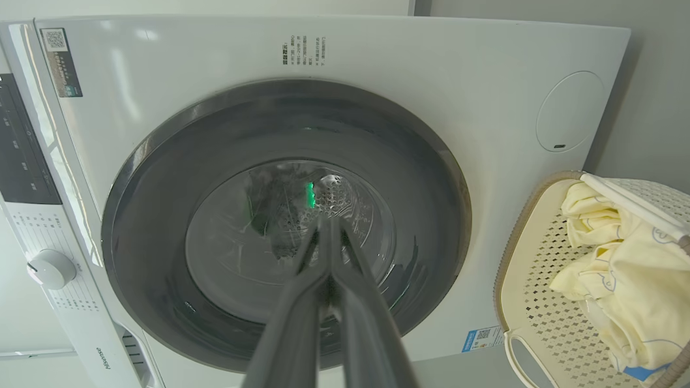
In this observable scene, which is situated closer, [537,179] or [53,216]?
[53,216]

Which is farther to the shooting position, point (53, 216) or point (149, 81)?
point (53, 216)

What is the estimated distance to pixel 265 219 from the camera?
0.444 m

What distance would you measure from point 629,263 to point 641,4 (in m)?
0.330

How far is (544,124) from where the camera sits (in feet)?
1.382

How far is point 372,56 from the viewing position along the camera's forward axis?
13.06 inches

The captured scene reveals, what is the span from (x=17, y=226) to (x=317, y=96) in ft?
1.270

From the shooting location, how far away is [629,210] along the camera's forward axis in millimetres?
304

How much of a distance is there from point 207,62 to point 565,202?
0.435 meters

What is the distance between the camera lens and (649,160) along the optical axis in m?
0.416

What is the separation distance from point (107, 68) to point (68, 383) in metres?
1.327

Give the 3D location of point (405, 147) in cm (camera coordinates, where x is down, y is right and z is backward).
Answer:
(-4.8, 6.3, -34.6)

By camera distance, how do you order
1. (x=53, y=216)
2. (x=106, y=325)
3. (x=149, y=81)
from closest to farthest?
(x=149, y=81) < (x=53, y=216) < (x=106, y=325)

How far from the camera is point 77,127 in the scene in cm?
30.1

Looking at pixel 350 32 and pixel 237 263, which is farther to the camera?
pixel 237 263

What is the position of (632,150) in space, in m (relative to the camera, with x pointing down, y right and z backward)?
(-0.055, 0.368, -0.434)

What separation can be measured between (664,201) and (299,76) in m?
0.377

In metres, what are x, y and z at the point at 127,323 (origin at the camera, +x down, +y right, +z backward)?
(0.180, -0.302, -0.423)

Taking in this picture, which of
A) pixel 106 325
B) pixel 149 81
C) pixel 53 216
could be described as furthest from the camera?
pixel 106 325

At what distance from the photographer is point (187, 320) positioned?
407 mm

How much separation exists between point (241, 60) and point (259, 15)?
1.73 inches

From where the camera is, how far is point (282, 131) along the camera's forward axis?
1.039 ft

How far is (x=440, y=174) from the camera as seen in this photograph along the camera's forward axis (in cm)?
37.0
